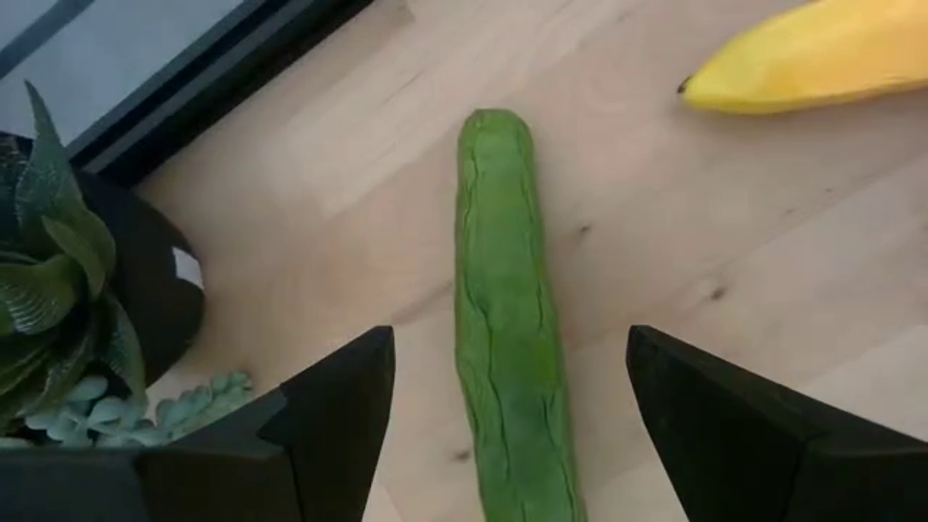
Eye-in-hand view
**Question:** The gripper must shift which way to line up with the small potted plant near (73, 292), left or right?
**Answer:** Easy: left.

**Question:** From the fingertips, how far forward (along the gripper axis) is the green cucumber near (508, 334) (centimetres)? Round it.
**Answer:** Estimated 3 cm.

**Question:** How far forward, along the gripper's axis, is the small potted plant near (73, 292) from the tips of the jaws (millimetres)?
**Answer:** 20 mm forward.

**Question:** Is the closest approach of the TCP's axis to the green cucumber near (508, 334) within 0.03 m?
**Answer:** yes

